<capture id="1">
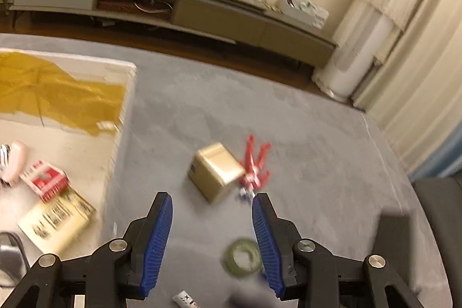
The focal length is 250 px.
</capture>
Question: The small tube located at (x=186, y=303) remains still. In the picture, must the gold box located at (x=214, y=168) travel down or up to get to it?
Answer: Down.

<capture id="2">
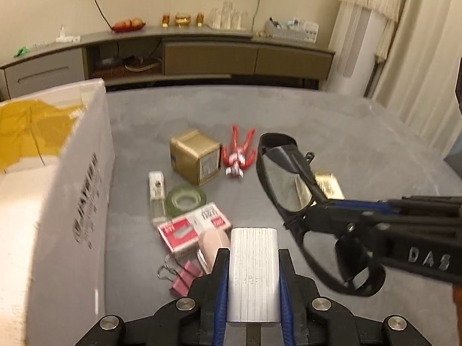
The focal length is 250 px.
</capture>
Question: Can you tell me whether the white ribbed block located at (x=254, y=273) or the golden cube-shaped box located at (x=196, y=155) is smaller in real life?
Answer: The white ribbed block.

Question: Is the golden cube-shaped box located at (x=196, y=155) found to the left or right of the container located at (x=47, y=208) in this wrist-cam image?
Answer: Right.

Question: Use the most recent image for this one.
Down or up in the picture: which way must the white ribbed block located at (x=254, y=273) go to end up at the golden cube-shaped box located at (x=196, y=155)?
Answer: Up.

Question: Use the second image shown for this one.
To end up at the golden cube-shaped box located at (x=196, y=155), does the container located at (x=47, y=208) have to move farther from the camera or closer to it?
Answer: Farther.

